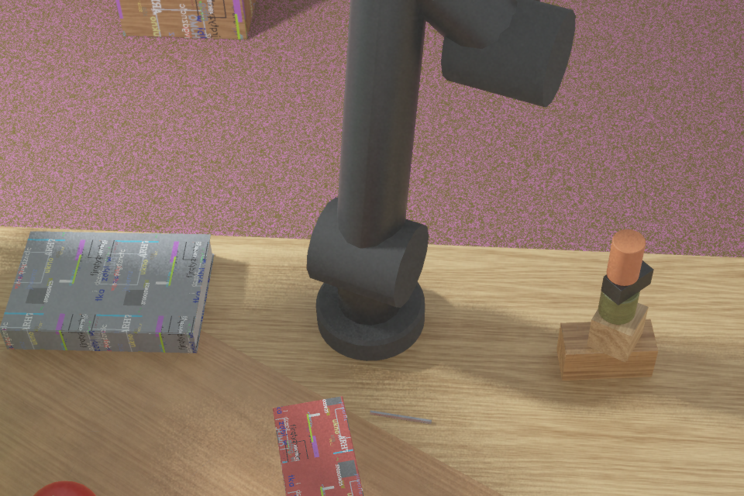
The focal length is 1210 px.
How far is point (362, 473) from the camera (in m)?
1.231
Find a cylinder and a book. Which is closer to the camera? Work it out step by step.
Cylinder: pixel (625, 257), depth ≈ 115.9 cm
Book: pixel (109, 292), depth ≈ 135.4 cm
Depths: 115.9 < 135.4
Closer: cylinder
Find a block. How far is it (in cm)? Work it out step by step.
Pixel: (617, 335)
Endpoints: (594, 316), (640, 336)
Span in pixels = √((640 - 594)² + (336 - 316)²) = 50 px
Actual span ≈ 5.4 cm
Depth = focal length · actual span / span in pixels = 1210 · 5.4 / 50 = 130.7 cm
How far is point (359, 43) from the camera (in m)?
1.105
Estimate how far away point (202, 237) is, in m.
1.406
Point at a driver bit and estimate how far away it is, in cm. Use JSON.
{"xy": [401, 417], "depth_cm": 127.1}
